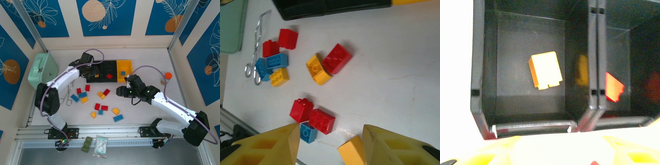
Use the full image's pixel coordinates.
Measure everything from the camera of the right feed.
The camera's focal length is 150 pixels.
For a straight-on approach to the yellow-orange brick seen at (546, 70), shift the end effector 1.8 centimetres to the left and 1.3 centimetres up.
Looking down the gripper's axis, the fingertips are behind the yellow-orange brick seen at (546, 70) by 10.9 centimetres.
In the pointing direction, the distance still to close between the jaws and the red brick seen at (614, 86) is 14.4 centimetres.
Compared with the jaws, the red brick seen at (614, 86) is off to the right.
